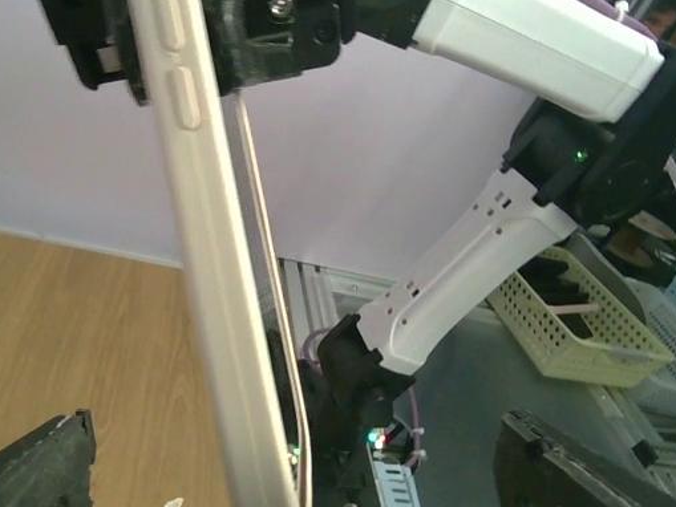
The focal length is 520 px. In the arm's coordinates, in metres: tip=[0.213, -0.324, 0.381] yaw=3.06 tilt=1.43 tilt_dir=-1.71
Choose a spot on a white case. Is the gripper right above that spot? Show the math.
White case: pixel (271, 505)
Where the gripper would land: (290, 444)
Gap right in the image ≈ -0.001 m
Gap up in the image ≈ -0.008 m
Image right, in the arm's axes = (cos(yaw), sin(yaw)) = (cos(3.06), sin(3.06)) = (-0.997, 0.082)
Image up, in the arm's axes = (-sin(yaw), cos(yaw)) = (-0.082, -0.997)
Move = gap right × image right + gap up × image up = -0.001 × (-0.997, 0.082) + (-0.008) × (-0.082, -0.997) = (0.002, 0.008) m
Target = tip + move = (0.213, -0.324) + (0.002, 0.008) = (0.215, -0.316) m
Distance to move = √(0.002² + 0.008²) = 0.008 m
Lined up (within 0.02 m)? 0.008 < 0.02, so yes
